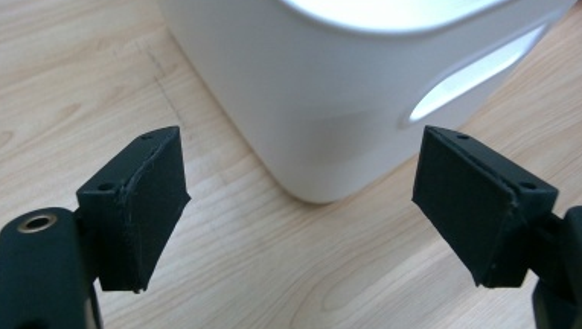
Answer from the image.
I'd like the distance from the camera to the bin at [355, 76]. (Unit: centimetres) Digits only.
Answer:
12
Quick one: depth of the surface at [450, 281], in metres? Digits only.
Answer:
0.21
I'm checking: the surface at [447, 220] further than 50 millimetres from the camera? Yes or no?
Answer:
Yes
